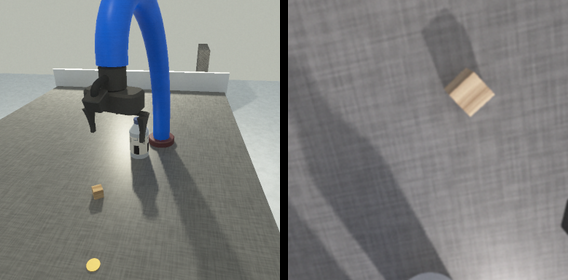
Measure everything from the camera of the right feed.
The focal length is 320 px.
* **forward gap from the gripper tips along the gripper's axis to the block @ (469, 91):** 15.5 centimetres
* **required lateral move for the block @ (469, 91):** right
